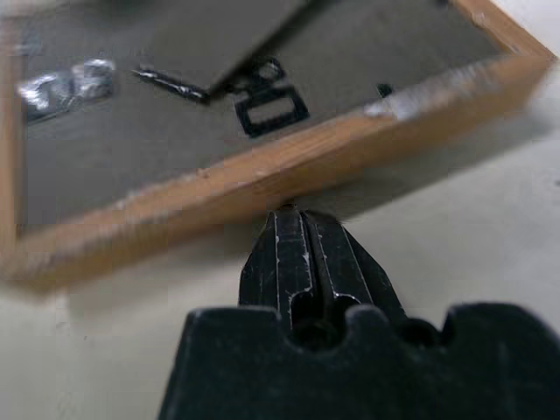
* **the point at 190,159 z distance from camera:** 10.6 cm
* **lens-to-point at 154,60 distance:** 13.1 cm
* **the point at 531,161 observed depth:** 11.1 cm
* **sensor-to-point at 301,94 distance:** 11.4 cm
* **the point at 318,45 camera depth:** 12.3 cm
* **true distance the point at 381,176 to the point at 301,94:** 3.8 cm
